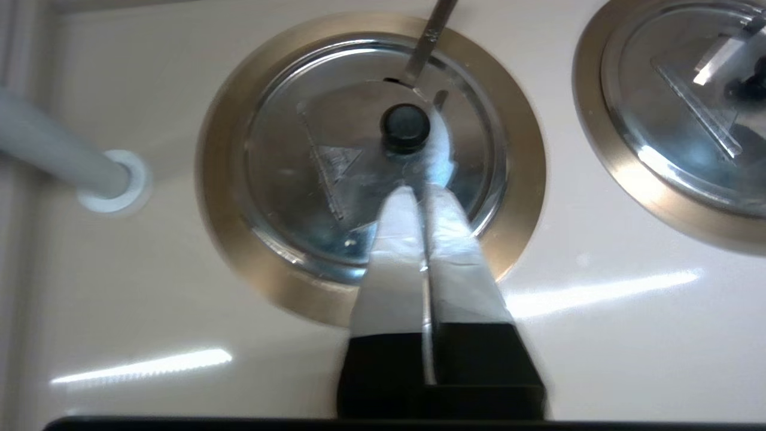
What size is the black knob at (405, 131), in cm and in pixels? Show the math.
Actual span ≈ 4.6 cm
Edges: (403, 103), (407, 154)
Apparent span = √((407 - 403)² + (154 - 103)²) = 51 px
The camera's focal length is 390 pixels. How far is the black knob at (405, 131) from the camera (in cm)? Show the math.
Distance from the camera = focal length × actual span / apparent span = 390 × 4.6 / 51 = 35.2 cm
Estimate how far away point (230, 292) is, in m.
0.310
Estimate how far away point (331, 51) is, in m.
0.376
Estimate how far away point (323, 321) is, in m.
0.304
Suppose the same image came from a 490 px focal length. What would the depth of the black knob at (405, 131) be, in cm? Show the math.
Distance from the camera = focal length × actual span / apparent span = 490 × 4.6 / 51 = 44.2 cm
